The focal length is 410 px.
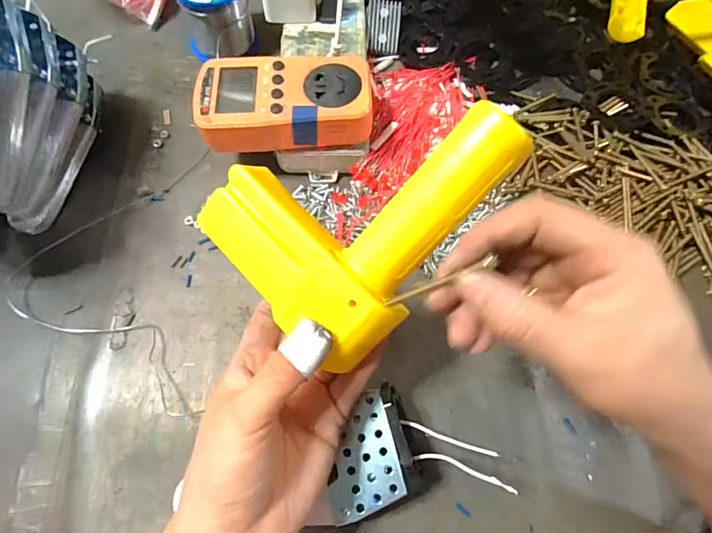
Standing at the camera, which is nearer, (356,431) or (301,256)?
(301,256)

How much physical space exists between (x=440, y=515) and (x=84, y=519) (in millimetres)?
214

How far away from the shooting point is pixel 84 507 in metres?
0.249

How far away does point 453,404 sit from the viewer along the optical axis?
11.16 inches

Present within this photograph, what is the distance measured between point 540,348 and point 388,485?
0.450 feet

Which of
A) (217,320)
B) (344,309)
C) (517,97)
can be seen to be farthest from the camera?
(517,97)

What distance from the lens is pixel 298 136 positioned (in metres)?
0.304

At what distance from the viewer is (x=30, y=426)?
0.267 meters

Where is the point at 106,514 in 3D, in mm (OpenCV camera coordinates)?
(-152, 151, 251)

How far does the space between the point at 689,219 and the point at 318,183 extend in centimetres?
29.5

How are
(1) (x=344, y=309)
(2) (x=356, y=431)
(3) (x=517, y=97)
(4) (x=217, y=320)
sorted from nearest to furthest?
(1) (x=344, y=309) < (2) (x=356, y=431) < (4) (x=217, y=320) < (3) (x=517, y=97)

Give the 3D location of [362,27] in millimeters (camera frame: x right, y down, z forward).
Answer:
(6, -218, 377)

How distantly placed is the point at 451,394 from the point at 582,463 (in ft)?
0.307

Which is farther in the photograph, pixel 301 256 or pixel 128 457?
pixel 128 457

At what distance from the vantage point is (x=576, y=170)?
0.342m

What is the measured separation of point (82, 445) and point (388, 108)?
32.8cm

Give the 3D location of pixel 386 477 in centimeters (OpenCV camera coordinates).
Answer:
(1.8, 12.2, 24.0)

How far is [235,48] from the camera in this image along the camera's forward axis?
0.394m

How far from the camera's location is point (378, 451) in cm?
24.5

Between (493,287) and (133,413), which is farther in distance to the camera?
(133,413)

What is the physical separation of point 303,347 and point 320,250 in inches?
1.85

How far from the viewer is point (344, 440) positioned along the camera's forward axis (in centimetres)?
24.9

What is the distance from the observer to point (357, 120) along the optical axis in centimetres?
29.4
